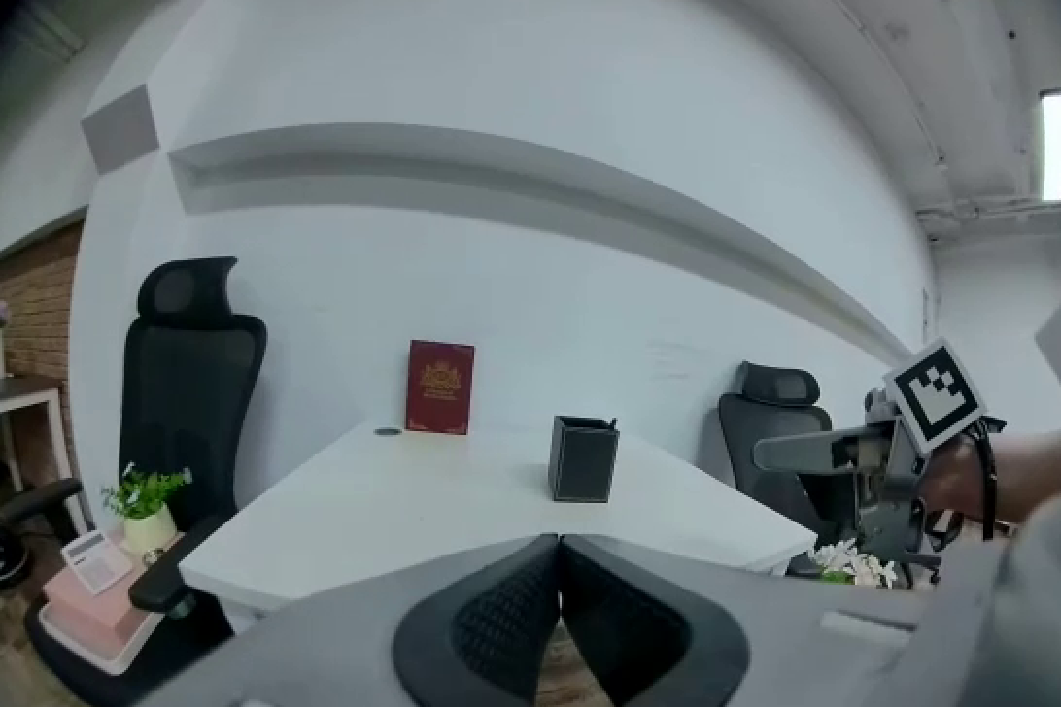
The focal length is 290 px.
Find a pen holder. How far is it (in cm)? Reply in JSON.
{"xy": [583, 461], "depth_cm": 42.2}
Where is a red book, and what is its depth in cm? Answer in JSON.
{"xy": [438, 385], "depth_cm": 67.6}
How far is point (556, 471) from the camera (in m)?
0.424
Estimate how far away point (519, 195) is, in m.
0.714
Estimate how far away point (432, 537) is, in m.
0.297
